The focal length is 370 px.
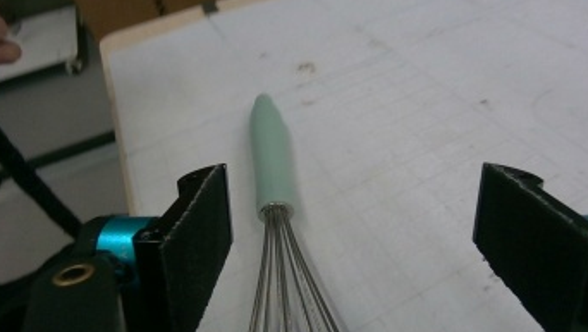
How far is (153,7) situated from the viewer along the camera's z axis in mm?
1788

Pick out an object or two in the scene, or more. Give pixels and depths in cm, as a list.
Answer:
- handle (272, 162): 23.3 cm

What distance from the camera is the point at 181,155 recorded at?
11.22 inches

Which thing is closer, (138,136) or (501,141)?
(501,141)

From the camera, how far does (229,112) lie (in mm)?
315

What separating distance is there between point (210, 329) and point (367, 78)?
23.2 cm

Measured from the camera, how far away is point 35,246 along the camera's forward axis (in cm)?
114.4

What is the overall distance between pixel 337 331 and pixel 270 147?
12.0 centimetres

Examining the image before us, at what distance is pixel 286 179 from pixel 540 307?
0.160 m

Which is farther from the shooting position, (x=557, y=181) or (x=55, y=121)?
(x=55, y=121)

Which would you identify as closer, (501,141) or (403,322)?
(403,322)

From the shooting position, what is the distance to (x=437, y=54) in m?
0.330

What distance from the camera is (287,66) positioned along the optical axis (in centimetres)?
35.4

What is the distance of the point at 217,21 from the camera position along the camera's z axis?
0.446 meters

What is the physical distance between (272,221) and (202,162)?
0.090m

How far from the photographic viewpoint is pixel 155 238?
67 mm

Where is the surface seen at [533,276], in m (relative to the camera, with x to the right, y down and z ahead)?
(0.051, 0.023, 0.076)

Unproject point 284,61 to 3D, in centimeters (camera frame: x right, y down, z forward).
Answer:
(-0.9, -10.1, 36.1)
